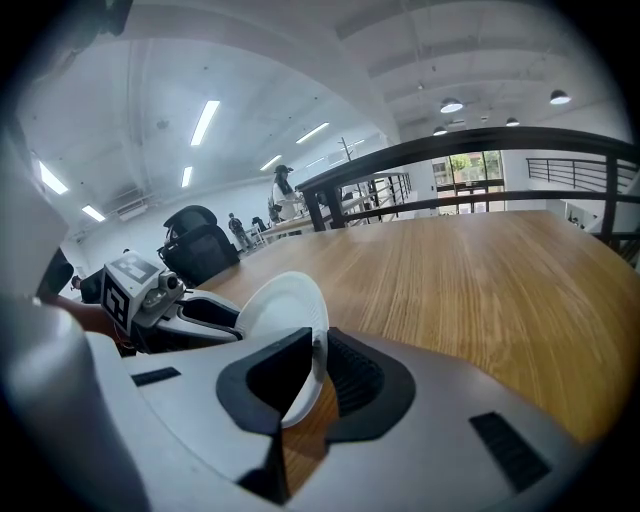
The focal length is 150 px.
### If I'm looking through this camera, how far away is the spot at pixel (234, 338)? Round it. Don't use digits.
Fourteen centimetres.

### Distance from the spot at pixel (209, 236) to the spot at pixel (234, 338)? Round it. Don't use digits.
Sixty-five centimetres.

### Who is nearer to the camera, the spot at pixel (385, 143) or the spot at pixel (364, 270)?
The spot at pixel (364, 270).

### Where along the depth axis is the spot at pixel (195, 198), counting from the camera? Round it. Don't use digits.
Four hundred thirty-four centimetres.

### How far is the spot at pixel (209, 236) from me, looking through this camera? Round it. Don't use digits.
Sixty-two centimetres.

